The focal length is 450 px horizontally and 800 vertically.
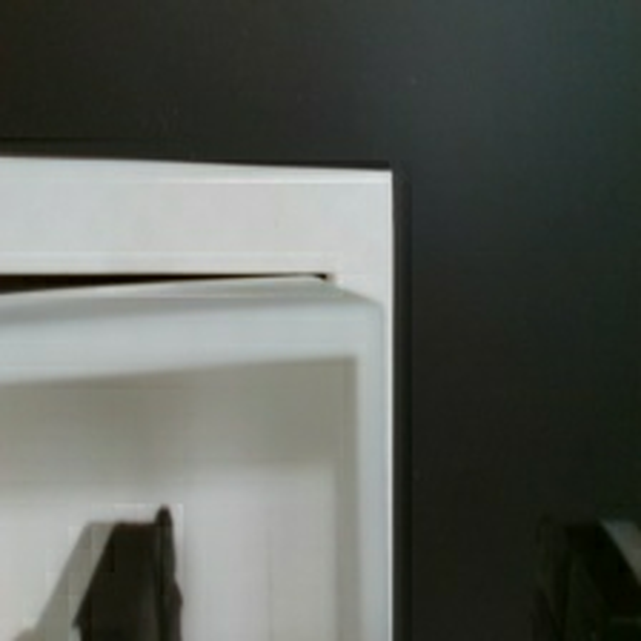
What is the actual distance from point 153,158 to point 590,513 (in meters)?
0.21

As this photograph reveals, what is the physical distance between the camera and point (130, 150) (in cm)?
17.3

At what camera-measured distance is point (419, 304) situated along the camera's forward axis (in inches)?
7.51

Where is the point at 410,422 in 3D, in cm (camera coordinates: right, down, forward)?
(3.6, 2.6, 19.2)

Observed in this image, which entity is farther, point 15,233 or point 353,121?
point 353,121

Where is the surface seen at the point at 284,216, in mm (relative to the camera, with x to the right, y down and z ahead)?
(-14, -19, 153)

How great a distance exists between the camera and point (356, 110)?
7.27 inches

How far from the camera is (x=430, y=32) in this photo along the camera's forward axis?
188mm

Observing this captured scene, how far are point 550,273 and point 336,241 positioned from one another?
10.4cm

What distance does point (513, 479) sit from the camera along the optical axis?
0.20m

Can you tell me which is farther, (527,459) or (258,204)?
(527,459)

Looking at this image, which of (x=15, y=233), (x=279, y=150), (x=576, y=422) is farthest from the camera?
(x=576, y=422)

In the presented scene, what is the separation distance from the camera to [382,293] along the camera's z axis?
0.16 meters

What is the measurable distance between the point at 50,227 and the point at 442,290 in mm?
145

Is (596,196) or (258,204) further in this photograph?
(596,196)

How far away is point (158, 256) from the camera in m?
0.15

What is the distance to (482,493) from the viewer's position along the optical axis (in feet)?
0.65

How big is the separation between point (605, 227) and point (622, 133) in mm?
25

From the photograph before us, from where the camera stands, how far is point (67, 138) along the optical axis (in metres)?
0.17

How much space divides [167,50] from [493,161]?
0.444ft

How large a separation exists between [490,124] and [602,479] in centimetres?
10.4

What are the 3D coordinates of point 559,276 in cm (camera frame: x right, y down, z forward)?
(10.3, -1.0, 19.9)

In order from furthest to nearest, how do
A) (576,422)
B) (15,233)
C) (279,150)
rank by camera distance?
(576,422)
(279,150)
(15,233)
